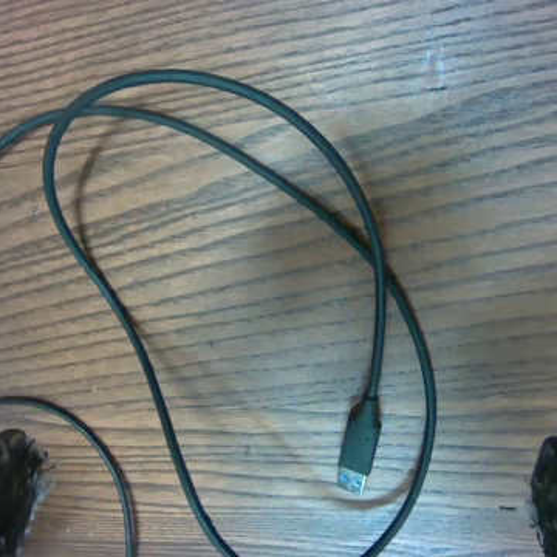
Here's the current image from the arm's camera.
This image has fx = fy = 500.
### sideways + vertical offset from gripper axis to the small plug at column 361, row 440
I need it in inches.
1.1 in to the right; 3.2 in down

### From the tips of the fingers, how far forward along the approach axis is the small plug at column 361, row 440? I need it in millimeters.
~94 mm

